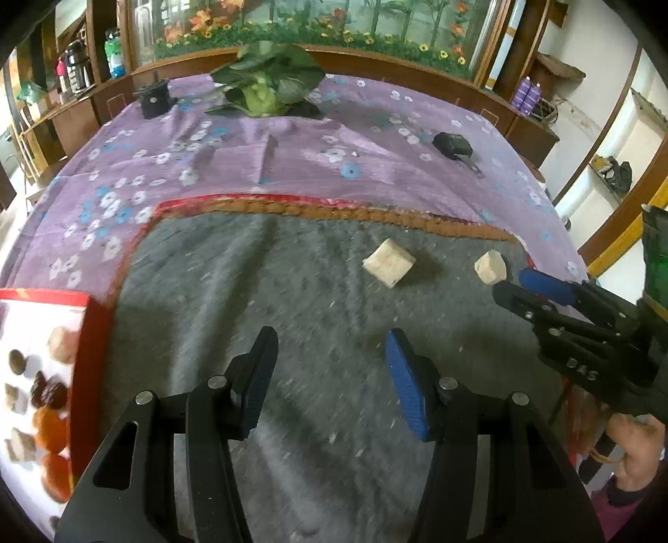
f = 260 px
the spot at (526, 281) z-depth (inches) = 6.8
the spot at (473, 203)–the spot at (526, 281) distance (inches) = 4.9
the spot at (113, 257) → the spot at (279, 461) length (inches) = 8.2
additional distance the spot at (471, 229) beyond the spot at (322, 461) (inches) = 4.1
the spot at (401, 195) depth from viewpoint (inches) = 9.1
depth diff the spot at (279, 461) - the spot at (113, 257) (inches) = -2.2
